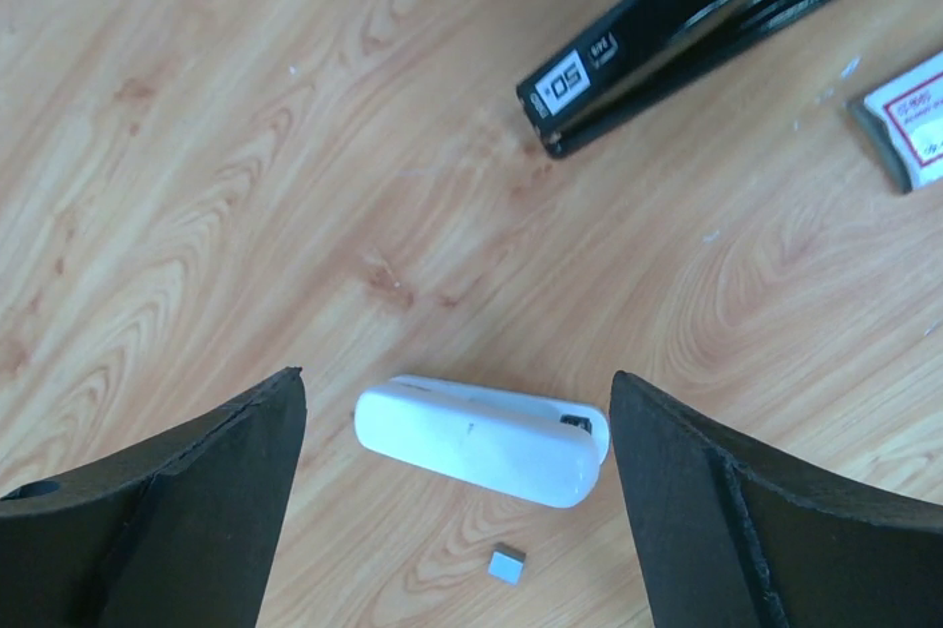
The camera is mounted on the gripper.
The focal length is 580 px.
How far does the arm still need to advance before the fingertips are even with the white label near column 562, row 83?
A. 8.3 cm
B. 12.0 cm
B
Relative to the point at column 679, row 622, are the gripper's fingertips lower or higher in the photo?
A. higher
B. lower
A
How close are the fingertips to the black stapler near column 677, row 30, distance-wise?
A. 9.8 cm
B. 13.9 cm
B
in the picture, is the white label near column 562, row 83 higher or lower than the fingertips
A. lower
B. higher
B
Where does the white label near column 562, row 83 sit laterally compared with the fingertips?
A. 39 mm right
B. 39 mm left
A
